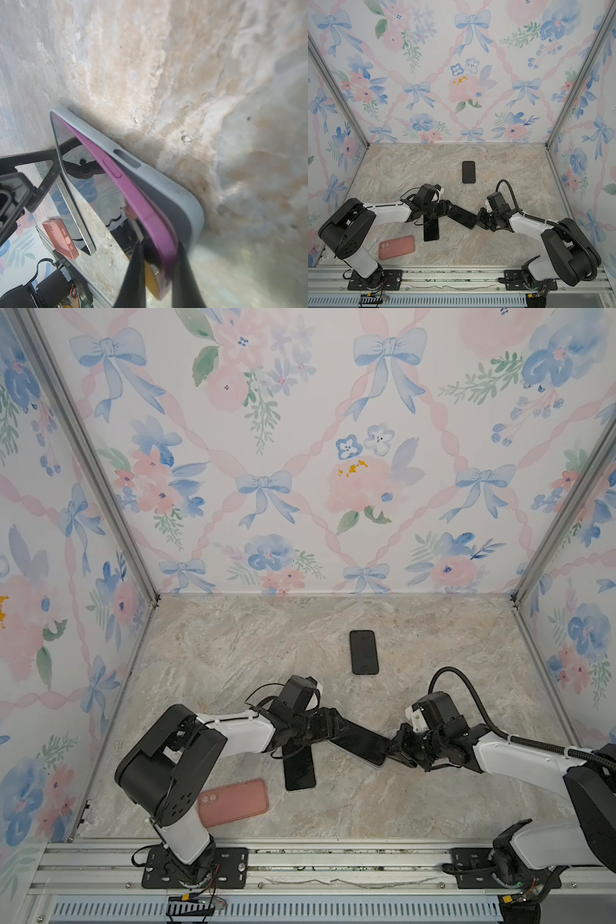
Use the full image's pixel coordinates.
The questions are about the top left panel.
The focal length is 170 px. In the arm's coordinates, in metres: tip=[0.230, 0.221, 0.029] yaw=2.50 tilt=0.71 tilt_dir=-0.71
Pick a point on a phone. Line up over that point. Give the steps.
Phone: at (149, 213)
Spot straight below the gripper: (176, 230)
Gap right in the picture ≈ -0.001 m
Gap up in the picture ≈ 0.028 m
Picture right, in the arm's axes = (cos(yaw), sin(yaw)) = (cos(2.50), sin(2.50)) = (-0.801, 0.598)
Picture up, in the arm's axes = (-sin(yaw), cos(yaw)) = (-0.598, -0.801)
Move = gap right × picture right + gap up × picture up = -0.001 × (-0.801, 0.598) + 0.028 × (-0.598, -0.801) = (-0.016, -0.023) m
Goal = tip + move = (0.230, 0.221) + (-0.016, -0.023) = (0.214, 0.198) m
Length of the move = √((-0.016)² + (-0.023)²) = 0.028 m
Lined up to begin with (within 0.02 m)? 0.028 ≥ 0.02, so no
